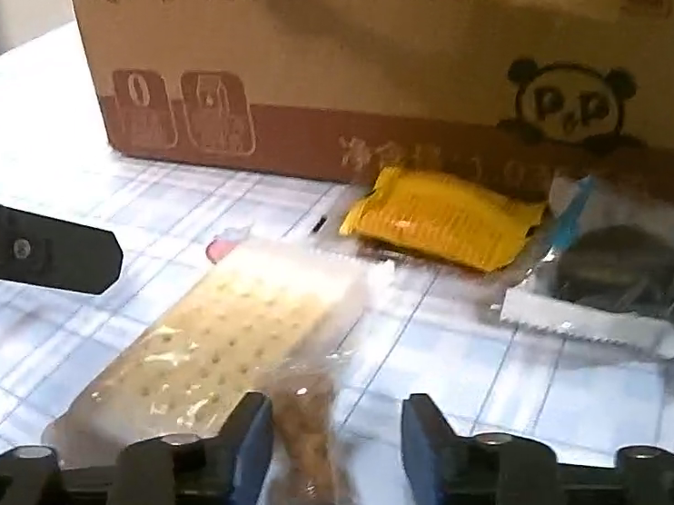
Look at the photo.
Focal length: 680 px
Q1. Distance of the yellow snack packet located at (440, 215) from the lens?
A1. That's 23.8 cm.

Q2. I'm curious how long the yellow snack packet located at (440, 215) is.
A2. About 6.3 cm, I think.

